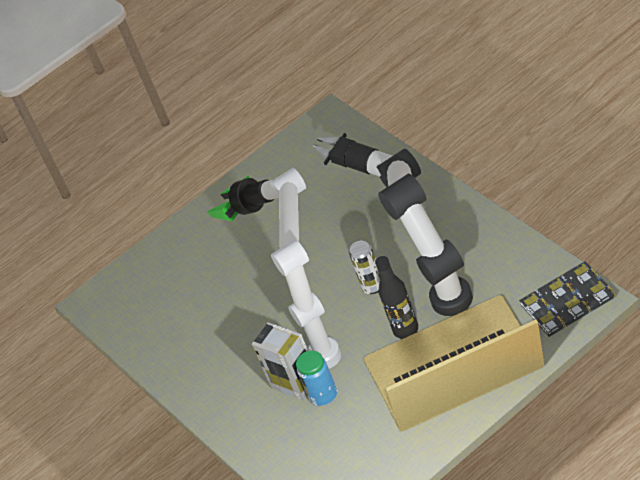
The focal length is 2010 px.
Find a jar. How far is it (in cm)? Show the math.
Position in the image: (316, 378)
Opposite edges: (302, 383), (329, 372)
Size in pixels = sqrt((329 - 302)**2 + (383 - 372)**2) = 29 px
Real size ~ 6.3 cm
Distance = focal length * real size / size in pixels = 2010 * 6.3 / 29 = 436.7 cm
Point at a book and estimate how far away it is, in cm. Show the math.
Position in the image: (567, 298)
Opposite edges: (533, 318), (601, 278)
Size in pixels = sqrt((601 - 533)**2 + (318 - 278)**2) = 79 px
Real size ~ 17.7 cm
Distance = focal length * real size / size in pixels = 2010 * 17.7 / 79 = 450.3 cm
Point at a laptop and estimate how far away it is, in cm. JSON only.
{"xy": [458, 371], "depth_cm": 414.4}
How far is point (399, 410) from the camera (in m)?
4.183
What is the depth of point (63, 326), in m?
5.654
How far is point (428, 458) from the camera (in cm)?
420.9
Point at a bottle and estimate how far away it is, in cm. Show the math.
Position in the image: (395, 301)
Opposite edges: (381, 301), (406, 292)
Size in pixels = sqrt((406 - 381)**2 + (301 - 292)**2) = 27 px
Real size ~ 5.9 cm
Distance = focal length * real size / size in pixels = 2010 * 5.9 / 27 = 439.2 cm
